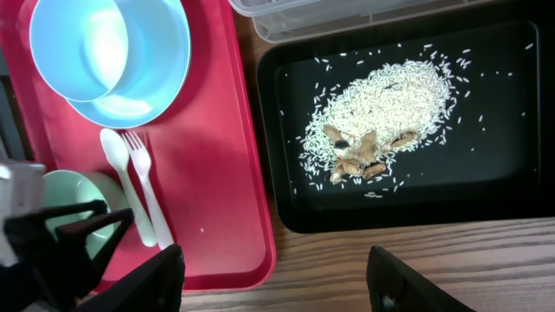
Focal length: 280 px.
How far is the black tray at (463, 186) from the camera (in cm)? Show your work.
Physical size ≈ 19.9 cm
Edges: (403, 21), (417, 223)
Size in pixels = √((417 - 403)² + (223 - 21)²) = 202 px
Distance = focal length · physical size / size in pixels = 280 · 19.9 / 202 = 27.6 cm
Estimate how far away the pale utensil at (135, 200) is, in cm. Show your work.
Physical size ≈ 15.7 cm
Edges: (107, 129), (153, 245)
Size in pixels = √((153 - 107)² + (245 - 129)²) = 125 px
Distance = focal length · physical size / size in pixels = 280 · 15.7 / 125 = 35.2 cm
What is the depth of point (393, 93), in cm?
28.1
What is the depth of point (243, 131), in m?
0.320
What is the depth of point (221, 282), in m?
0.352
